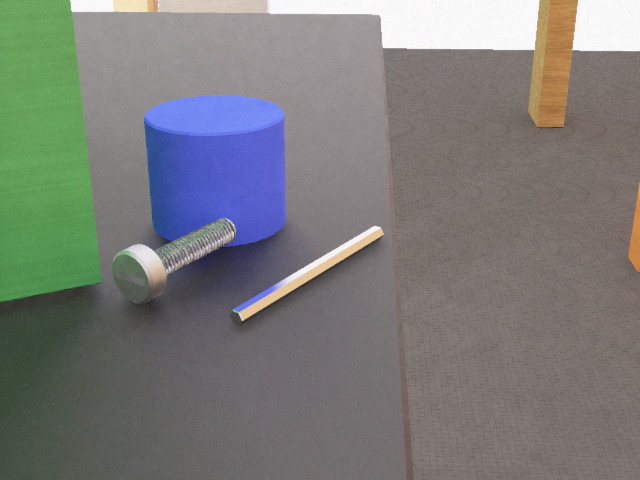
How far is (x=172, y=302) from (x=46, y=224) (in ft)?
0.158

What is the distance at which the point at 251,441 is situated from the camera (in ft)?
0.752

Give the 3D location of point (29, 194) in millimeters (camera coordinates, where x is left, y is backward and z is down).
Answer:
(93, -284, -15)

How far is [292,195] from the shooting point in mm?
389

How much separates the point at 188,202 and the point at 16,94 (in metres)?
0.081

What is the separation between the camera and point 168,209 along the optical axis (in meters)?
0.337

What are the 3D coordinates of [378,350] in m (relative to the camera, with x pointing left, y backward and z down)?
(-0.018, -0.270, 0.034)

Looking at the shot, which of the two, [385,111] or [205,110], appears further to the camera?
[385,111]

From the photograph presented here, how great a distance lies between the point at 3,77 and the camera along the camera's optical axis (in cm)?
26.7

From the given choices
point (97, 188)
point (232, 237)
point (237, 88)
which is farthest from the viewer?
point (237, 88)

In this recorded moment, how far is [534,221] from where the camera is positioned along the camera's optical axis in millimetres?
2488

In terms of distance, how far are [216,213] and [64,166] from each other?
0.065 metres

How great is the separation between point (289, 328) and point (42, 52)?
0.373 feet

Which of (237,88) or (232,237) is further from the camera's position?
(237,88)

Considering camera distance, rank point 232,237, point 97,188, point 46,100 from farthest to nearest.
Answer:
point 97,188 → point 232,237 → point 46,100

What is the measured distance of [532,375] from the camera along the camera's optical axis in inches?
69.57

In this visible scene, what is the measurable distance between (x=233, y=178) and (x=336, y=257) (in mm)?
48

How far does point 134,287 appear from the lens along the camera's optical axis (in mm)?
294

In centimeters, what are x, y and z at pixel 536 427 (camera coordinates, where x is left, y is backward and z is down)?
(-39.2, -161.0, 34.0)

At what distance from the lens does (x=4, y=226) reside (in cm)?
28.4

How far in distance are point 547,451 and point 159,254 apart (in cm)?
137.4

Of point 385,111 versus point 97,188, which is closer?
point 97,188

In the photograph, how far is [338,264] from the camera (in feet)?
1.063
